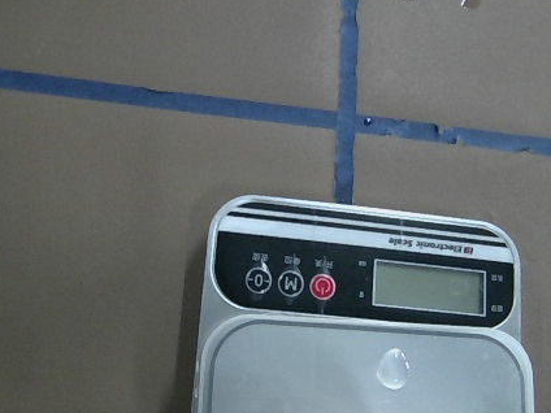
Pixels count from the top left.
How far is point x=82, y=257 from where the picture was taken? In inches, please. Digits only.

10.9

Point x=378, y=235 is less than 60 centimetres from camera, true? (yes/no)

Yes

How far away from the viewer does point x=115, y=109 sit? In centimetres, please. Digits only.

29.7

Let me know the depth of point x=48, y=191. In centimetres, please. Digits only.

28.2

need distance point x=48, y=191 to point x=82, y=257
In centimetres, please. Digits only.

3.5

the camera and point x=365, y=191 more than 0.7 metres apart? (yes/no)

No

